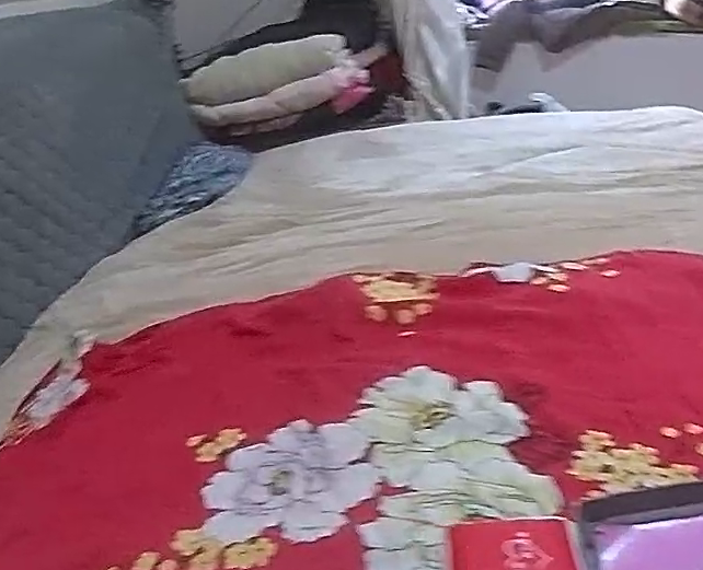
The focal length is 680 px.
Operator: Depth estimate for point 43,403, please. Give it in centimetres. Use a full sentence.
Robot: Point 43,403 sits 79.3 centimetres from the camera.
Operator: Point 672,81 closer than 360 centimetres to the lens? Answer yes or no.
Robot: Yes.
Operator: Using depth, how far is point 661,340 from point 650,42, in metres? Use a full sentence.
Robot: Measured in 3D, the distance from point 661,340 to point 650,42 is 2.609 metres.
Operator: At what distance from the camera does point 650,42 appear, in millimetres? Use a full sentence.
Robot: The estimated depth of point 650,42 from the camera is 2711 millimetres.
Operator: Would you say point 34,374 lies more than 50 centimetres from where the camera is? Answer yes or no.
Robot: Yes.
